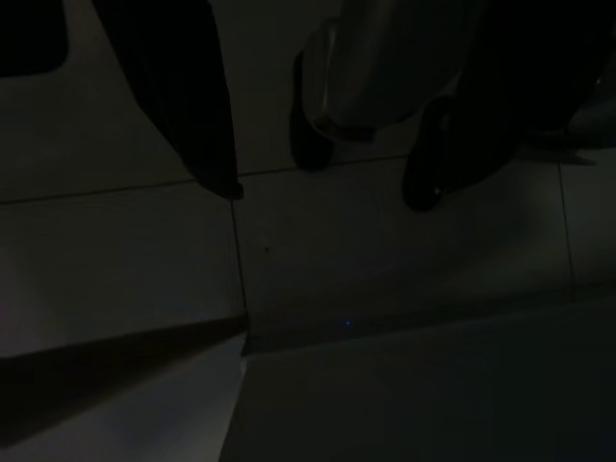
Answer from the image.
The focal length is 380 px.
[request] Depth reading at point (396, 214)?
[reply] Looks like 63.5 centimeters.
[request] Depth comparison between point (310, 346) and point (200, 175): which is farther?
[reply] Point (310, 346), I'd say.
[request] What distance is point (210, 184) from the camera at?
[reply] Approximately 9.6 centimeters.
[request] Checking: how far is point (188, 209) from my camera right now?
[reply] It's about 61.1 centimeters away.
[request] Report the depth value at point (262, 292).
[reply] Point (262, 292) sits about 62.5 centimeters away.
